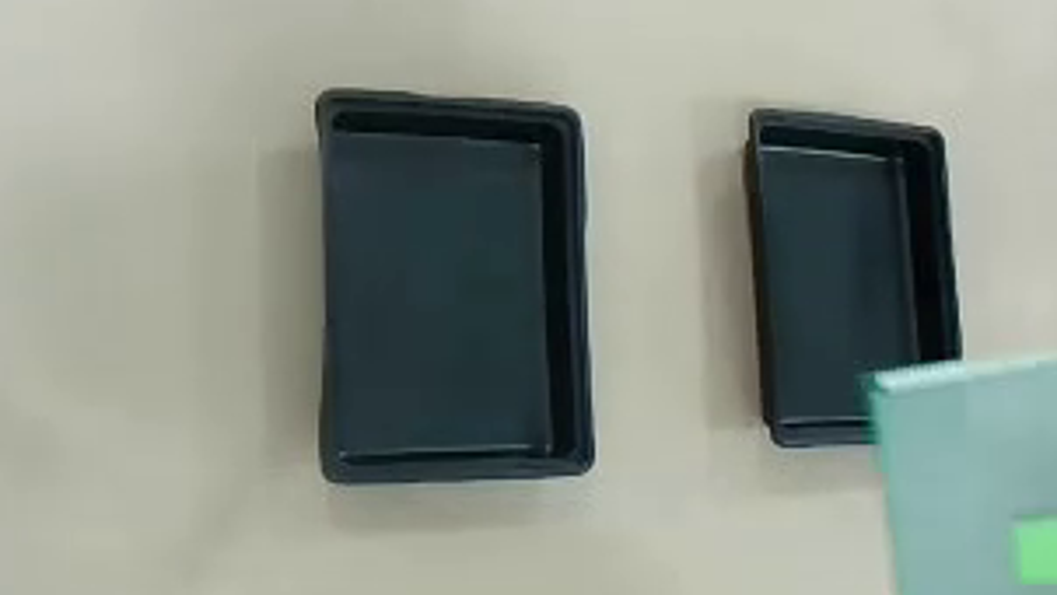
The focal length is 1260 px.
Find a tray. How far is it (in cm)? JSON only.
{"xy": [453, 194], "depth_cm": 63.2}
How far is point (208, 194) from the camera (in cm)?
58.7
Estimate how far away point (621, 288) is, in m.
0.672
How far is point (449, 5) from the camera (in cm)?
63.3
